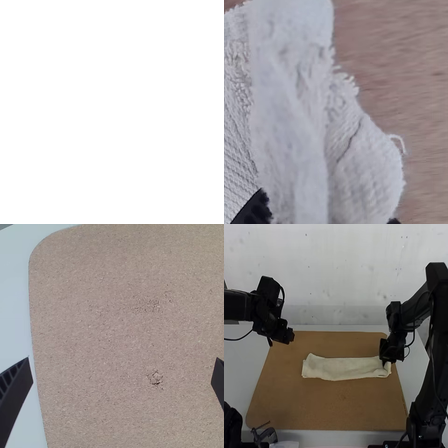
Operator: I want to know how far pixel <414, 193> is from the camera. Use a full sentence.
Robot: From the lens, pixel <414, 193> is about 132 millimeters away.
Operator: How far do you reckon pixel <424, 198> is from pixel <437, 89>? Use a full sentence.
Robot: As the crow flies, pixel <424, 198> to pixel <437, 89> is 31 millimeters.
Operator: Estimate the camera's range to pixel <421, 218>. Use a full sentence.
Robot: The photo places pixel <421, 218> at a depth of 133 millimeters.
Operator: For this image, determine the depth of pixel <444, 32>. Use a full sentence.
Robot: Seen from the camera, pixel <444, 32> lies at a depth of 125 millimeters.
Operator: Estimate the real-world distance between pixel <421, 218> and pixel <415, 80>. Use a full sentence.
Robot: distance from pixel <421, 218> to pixel <415, 80> is roughly 39 millimeters
